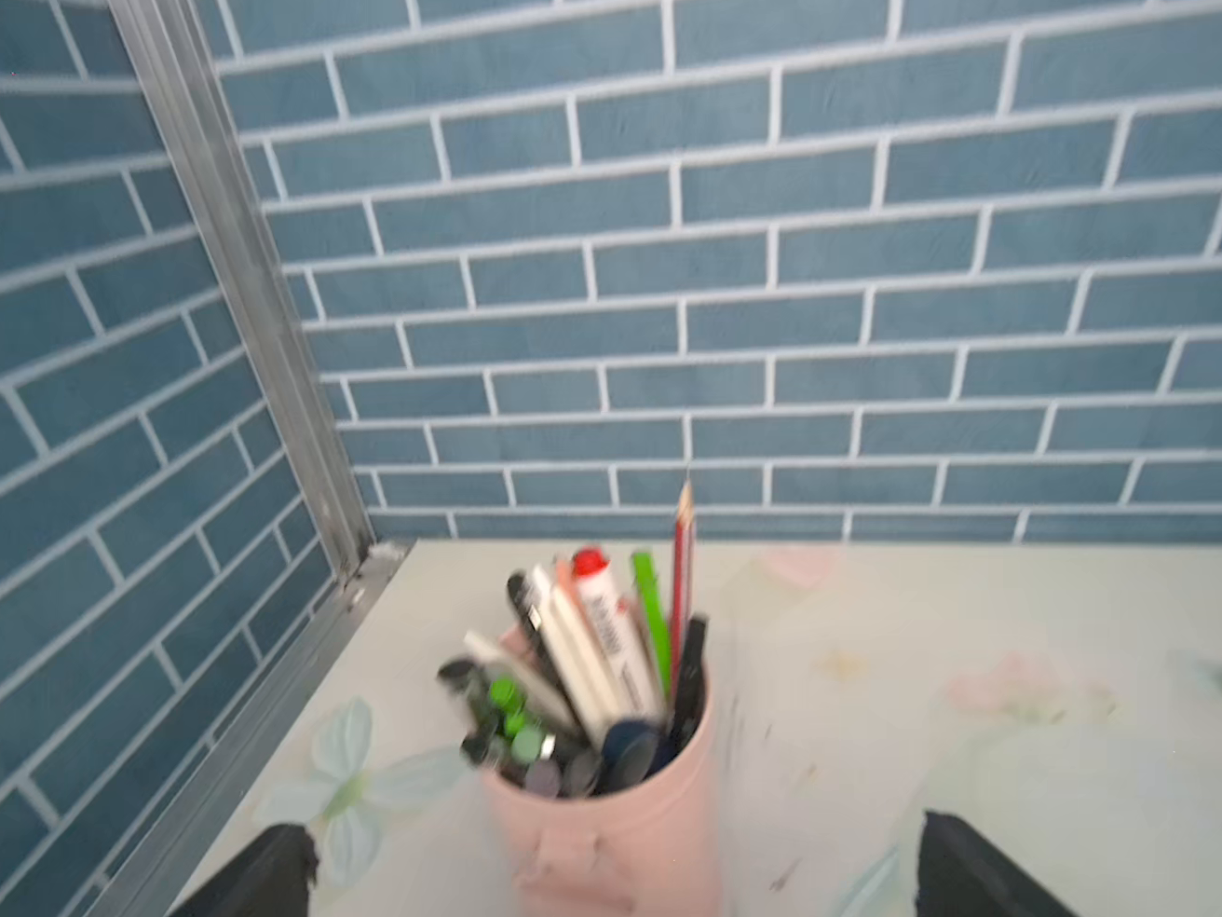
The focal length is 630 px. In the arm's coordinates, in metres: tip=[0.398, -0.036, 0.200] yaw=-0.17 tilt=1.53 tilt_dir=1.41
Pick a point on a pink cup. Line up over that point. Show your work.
Pink cup: pixel (621, 882)
Where the gripper would land: below the picture
Gap right in the picture ≈ -0.007 m
Gap up in the picture ≈ 0.064 m
Picture right, in the arm's axes = (cos(yaw), sin(yaw)) = (cos(-0.17), sin(-0.17)) = (0.986, -0.169)
Picture up, in the arm's axes = (-sin(yaw), cos(yaw)) = (0.169, 0.986)
Move = gap right * picture right + gap up * picture up = -0.007 * (0.986, -0.169) + 0.064 * (0.169, 0.986) = (0.004, 0.064) m
Goal = tip + move = (0.398, -0.036) + (0.004, 0.064) = (0.402, 0.028) m
Length of the move = sqrt(0.004^2 + 0.064^2) = 0.064 m
Already lined up (within 0.02 m)? 0.064 >= 0.02, so no
